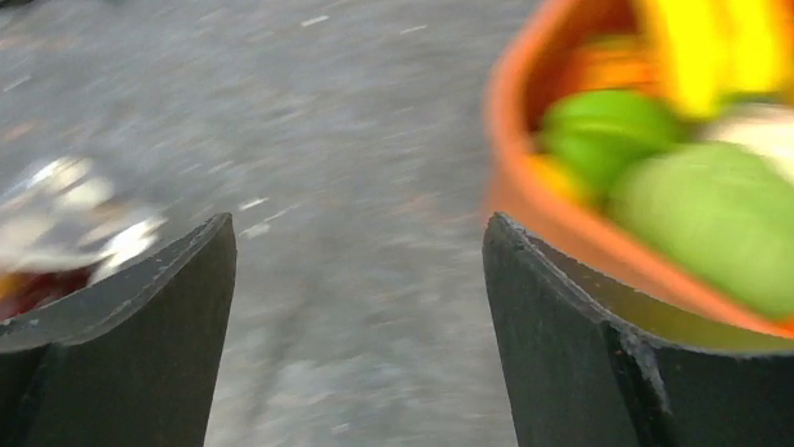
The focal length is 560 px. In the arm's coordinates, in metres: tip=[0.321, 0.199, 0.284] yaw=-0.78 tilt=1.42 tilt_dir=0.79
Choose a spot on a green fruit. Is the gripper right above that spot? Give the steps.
Green fruit: pixel (608, 127)
Where the gripper would land: (368, 385)
Error right in the image ≈ 0.138 m
Error up in the image ≈ 0.115 m
Image right, in the arm's axes = (cos(yaw), sin(yaw)) = (cos(-0.78), sin(-0.78)) = (0.711, -0.703)
Image up, in the arm's axes = (-sin(yaw), cos(yaw)) = (0.703, 0.711)
Move = error right × image right + error up × image up = 0.138 × (0.711, -0.703) + 0.115 × (0.703, 0.711) = (0.179, -0.015) m
Goal = tip + move = (0.321, 0.199) + (0.179, -0.015) = (0.500, 0.184) m
Distance to move = √(0.179² + (-0.015)²) = 0.180 m
Lined up (within 0.02 m)? 0.180 ≥ 0.02, so no
